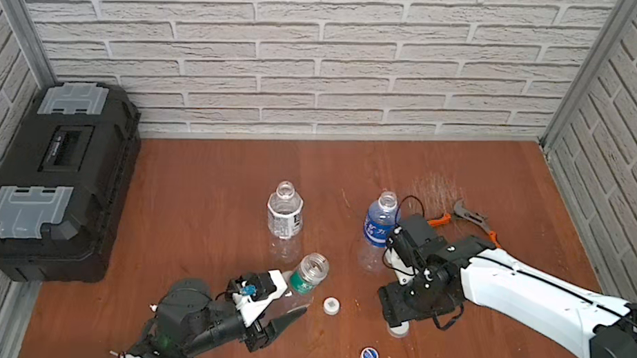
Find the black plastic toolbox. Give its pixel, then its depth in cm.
(52, 208), 86.9 cm
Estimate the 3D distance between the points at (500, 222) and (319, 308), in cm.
44.6
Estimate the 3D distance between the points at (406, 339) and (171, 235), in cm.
50.7
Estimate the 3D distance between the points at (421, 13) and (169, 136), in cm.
65.7
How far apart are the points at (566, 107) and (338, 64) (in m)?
0.55
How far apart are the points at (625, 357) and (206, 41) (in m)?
0.90
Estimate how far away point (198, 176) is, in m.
1.15
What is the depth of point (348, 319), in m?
0.94
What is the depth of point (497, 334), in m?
0.92
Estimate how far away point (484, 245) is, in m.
0.65
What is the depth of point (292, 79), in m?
1.15
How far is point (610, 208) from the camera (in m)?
1.04
